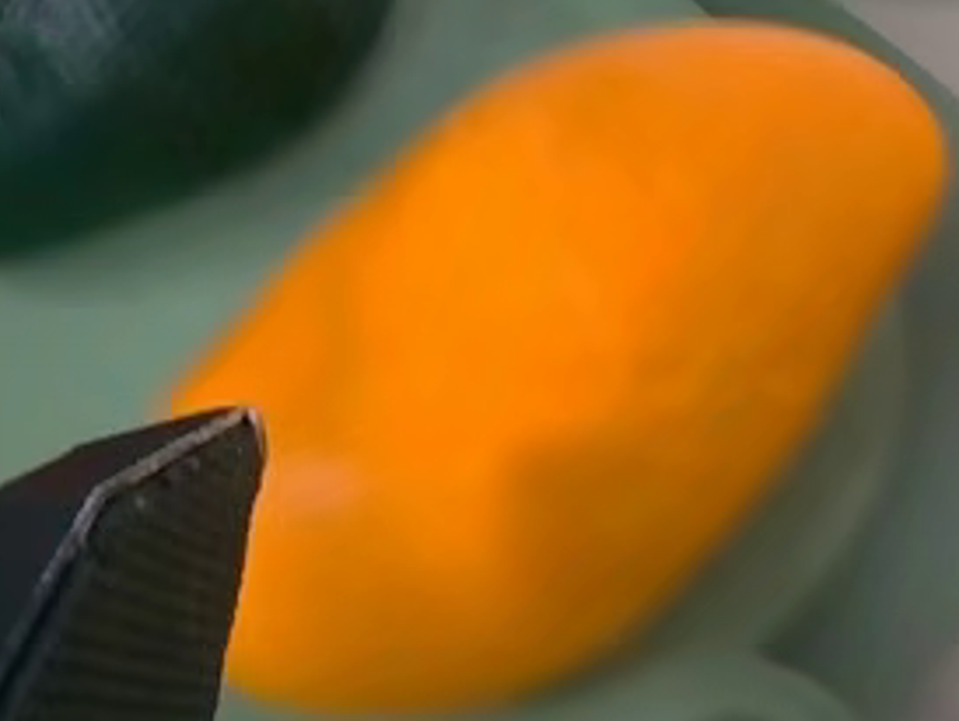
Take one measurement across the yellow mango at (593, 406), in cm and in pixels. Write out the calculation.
Physical size ≈ 5.8 cm
Endpoints: (373, 186), (724, 537)
Apparent size = √((724 − 373)² + (537 − 186)²) = 496 px
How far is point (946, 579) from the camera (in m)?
0.18
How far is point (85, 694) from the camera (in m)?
0.07
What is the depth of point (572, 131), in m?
0.16
